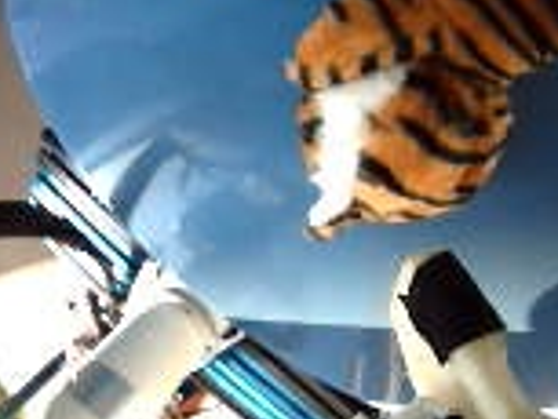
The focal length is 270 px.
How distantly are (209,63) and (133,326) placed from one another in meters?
0.255

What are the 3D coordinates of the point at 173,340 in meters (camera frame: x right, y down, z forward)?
(-0.108, 0.136, 0.253)

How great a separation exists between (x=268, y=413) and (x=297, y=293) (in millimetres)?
265

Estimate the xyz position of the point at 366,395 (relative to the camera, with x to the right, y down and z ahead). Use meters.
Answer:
(0.091, 0.167, 0.224)

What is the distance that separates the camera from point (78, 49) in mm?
184

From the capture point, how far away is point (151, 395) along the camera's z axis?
202mm

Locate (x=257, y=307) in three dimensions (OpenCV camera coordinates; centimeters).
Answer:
(-1.7, 8.3, 22.6)

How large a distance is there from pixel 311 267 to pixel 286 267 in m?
0.019

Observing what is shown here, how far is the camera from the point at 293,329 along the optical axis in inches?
8.78

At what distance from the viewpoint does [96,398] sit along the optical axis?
0.164m

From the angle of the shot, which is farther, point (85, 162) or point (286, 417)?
point (286, 417)

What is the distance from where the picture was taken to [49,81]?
0.663ft

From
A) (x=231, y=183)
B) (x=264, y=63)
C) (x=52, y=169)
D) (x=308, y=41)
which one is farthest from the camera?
(x=52, y=169)

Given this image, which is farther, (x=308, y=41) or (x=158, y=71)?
(x=158, y=71)

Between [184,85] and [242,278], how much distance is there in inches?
5.93

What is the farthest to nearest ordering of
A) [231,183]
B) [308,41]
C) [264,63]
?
[231,183] → [264,63] → [308,41]

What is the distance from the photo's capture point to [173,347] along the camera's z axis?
24.8 cm

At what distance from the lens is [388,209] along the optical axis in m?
0.106

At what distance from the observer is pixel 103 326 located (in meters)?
0.439

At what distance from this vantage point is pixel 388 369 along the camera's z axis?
20.8 centimetres

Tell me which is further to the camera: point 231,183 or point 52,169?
point 52,169

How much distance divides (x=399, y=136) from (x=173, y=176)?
6.55 inches

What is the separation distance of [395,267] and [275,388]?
249mm
